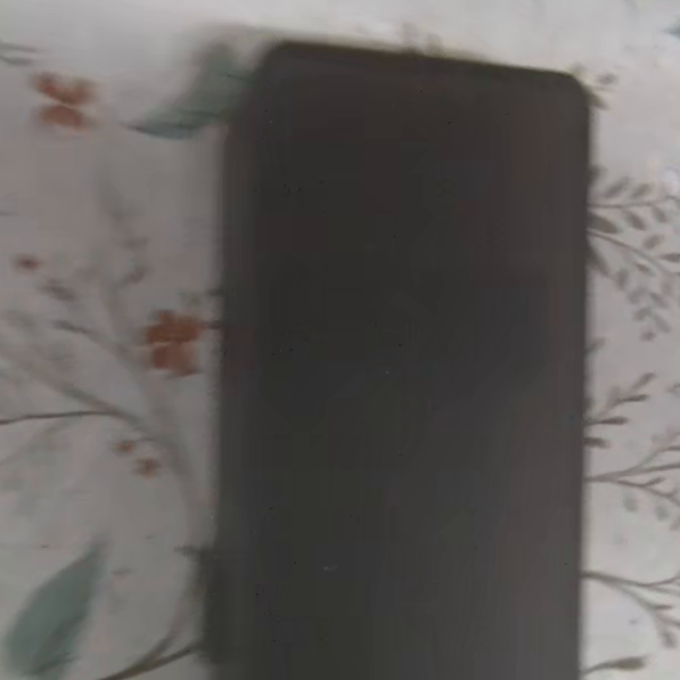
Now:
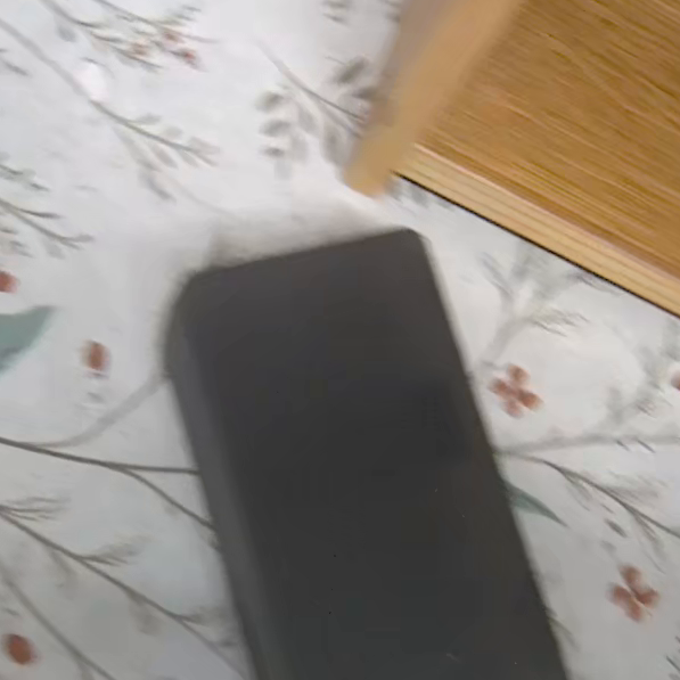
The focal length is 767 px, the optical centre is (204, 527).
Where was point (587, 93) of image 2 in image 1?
out of view
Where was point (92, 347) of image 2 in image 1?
out of view
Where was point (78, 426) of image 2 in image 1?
out of view
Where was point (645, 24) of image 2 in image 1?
out of view
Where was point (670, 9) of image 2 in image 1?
out of view
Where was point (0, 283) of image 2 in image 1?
out of view
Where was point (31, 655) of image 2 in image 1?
out of view
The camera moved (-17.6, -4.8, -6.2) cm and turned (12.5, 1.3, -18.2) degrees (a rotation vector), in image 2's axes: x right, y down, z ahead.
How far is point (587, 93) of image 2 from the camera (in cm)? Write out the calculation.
In image 1: out of view, so can't triangulate
Depth ≈ 21.0 cm
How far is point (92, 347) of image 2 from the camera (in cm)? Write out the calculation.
In image 1: out of view, so can't triangulate
Depth ≈ 19.5 cm
